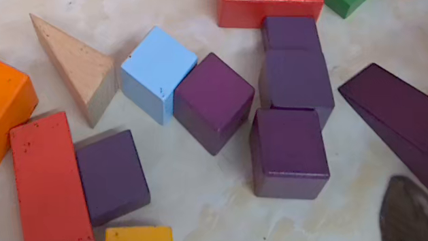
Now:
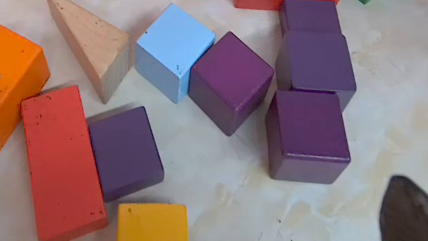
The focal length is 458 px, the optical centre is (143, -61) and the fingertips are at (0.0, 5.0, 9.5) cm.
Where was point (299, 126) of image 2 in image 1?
[280, 144]
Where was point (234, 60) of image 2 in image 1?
[216, 81]
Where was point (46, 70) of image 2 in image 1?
[34, 97]
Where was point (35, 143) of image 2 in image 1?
[24, 171]
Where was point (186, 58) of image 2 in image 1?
[169, 80]
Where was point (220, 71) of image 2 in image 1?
[203, 93]
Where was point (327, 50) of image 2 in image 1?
[306, 67]
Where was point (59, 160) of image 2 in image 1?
[47, 187]
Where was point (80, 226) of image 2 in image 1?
out of view
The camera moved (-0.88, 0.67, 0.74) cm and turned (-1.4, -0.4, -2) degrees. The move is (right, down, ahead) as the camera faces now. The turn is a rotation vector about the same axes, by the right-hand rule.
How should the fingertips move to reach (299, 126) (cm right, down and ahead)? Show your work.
Same point in image 1: (280, 144)
Lens distortion: small
Without the rotation = (280, 144) rotated by (1.4, 0.4, 2) degrees = (275, 136)
Parallax in x = 275 − 299 = -24 px
Pixels from centre = 275 − 143 = 132 px
Depth = (focal length × move right − pixels from centre × move ahead) / parallax = (458 × (-0.88) − 132 × 0.74) / (-24) = (-403.04 − 97.68) / (-24) = -500.72 / (-24) = 20.9 cm
Right of the camera ≈ 7.2 cm
Down from the camera ≈ 8.0 cm
Offset = (right, down, depth) − fingertips = (7.2, 8.0, 20.9) − (0.0, 5.0, 9.5) = (7.2, 3.0, 11.4) cm
If I closed now, would that point be between the fingertips? no
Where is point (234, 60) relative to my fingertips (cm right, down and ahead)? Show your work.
Same point in image 1: (216, 81)
Lens distortion: small
Without the rotation = (216, 81) rotated by (1.4, 0.4, 2) degrees = (214, 71)
Parallax in x = 214 − 234 = -20 px
Pixels from centre = 214 − 143 = 71 px
Depth = (focal length × move right − pixels from centre × move ahead) / parallax = (458 × (-0.88) − 71 × 0.74) / (-20) = (-403.04 − 52.54) / (-20) = -455.58 / (-20) = 22.8 cm
Right of the camera ≈ 4.5 cm
Down from the camera ≈ 5.7 cm
Offset = (right, down, depth) − fingertips = (4.5, 5.7, 22.8) − (0.0, 5.0, 9.5) = (4.5, 0.7, 13.3) cm
If I closed now, would that point be between the fingertips? no
